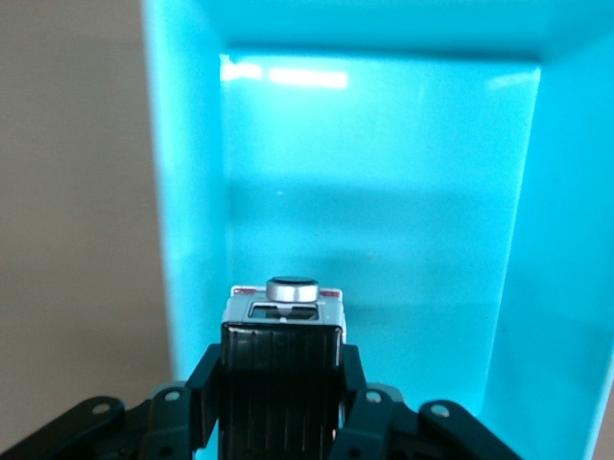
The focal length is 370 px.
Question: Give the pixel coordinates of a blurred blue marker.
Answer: The camera can't see the blurred blue marker from here.

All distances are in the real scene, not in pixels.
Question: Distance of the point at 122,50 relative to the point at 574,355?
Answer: 35.1 centimeters.

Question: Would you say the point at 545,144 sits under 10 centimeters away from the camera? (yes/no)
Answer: No.

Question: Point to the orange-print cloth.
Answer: I can't spot any orange-print cloth.

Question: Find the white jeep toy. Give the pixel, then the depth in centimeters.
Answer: 283,326, 13.1 centimeters

